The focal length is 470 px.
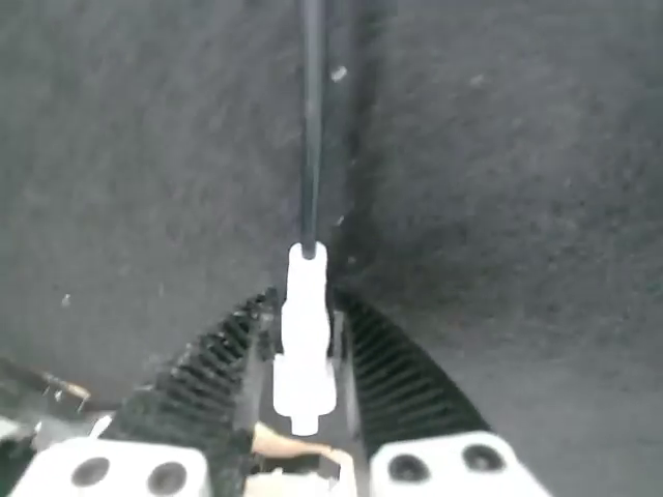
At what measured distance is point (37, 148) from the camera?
108 mm

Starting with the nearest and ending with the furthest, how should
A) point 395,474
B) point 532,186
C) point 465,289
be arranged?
point 395,474, point 532,186, point 465,289

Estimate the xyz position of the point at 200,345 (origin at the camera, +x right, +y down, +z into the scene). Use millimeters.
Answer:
(-28, 24, 107)

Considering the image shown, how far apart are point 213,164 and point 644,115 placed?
87mm

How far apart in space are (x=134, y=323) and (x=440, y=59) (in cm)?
11.8

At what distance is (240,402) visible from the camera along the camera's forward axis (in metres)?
0.09

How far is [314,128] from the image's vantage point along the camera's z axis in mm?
94

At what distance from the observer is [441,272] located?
0.12 meters

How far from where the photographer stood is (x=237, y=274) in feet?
0.42

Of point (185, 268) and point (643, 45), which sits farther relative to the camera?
point (185, 268)

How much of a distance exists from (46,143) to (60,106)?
1.2cm

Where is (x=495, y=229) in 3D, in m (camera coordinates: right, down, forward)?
(0.040, -0.003, 0.110)

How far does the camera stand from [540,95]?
0.09 metres

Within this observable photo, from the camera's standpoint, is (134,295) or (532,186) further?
(134,295)

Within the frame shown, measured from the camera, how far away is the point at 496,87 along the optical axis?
0.09 metres

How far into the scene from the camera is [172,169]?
108 mm

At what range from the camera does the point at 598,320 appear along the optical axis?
0.13 meters

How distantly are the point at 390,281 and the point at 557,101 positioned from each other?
0.189 feet

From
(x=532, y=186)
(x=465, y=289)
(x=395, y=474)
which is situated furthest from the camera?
(x=465, y=289)

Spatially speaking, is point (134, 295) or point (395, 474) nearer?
point (395, 474)

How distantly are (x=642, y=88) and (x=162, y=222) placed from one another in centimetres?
10.7

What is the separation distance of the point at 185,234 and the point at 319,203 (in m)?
0.04

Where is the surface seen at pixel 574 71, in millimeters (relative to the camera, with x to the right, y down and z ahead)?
(45, -30, 85)
